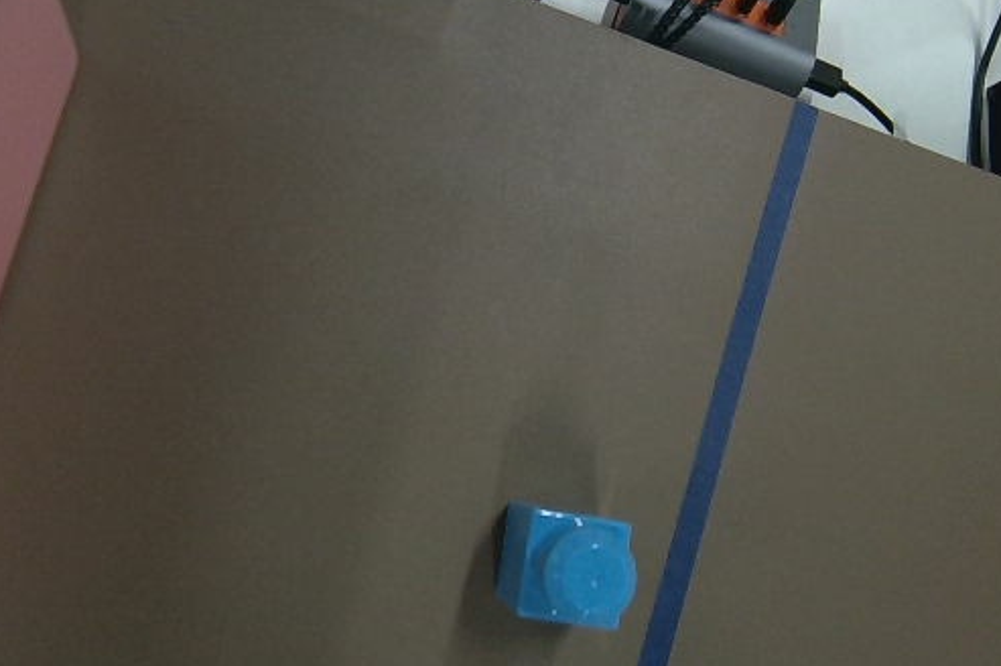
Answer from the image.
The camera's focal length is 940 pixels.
I need the width of the light-blue brick seen at (569, 567).
A) 0.016m
B) 0.032m
C) 0.008m
B)
Report the depth value at the light-blue brick seen at (569, 567).
A) 0.501m
B) 0.264m
B)
